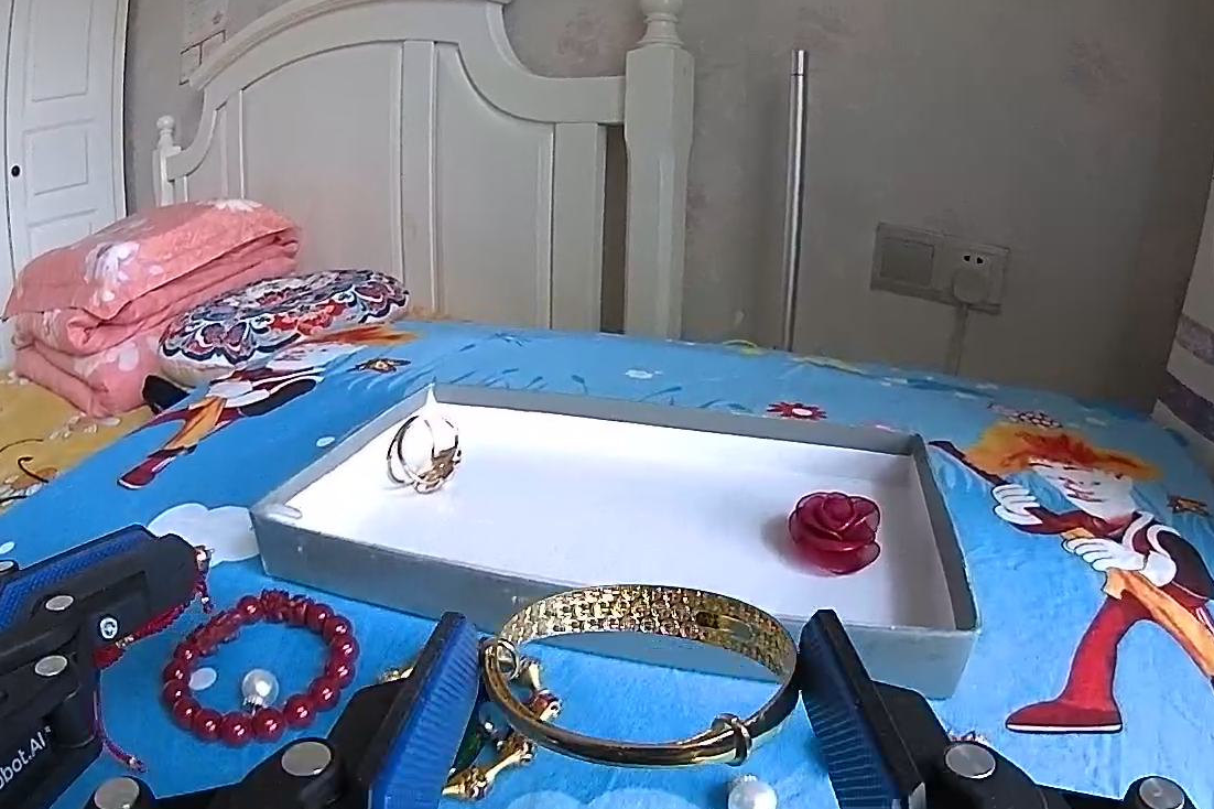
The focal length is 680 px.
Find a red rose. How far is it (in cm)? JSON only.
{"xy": [833, 530], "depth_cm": 28.5}
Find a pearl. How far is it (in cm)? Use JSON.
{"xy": [747, 794], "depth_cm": 17.7}
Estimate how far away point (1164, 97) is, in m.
0.56
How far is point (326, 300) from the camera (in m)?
0.81
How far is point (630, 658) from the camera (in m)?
0.24
